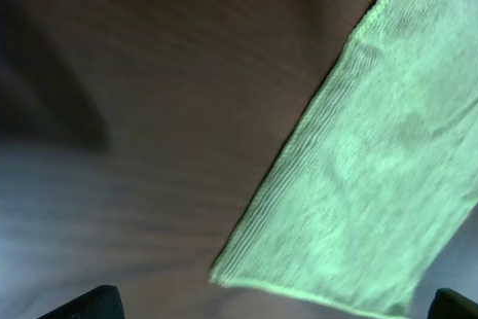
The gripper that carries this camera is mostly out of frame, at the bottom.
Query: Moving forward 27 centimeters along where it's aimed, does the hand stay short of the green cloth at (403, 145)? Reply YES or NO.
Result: NO
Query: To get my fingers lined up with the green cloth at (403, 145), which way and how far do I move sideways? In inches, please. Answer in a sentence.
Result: Laterally, the green cloth at (403, 145) lies away from the gripper tips by 3.9 inches right.
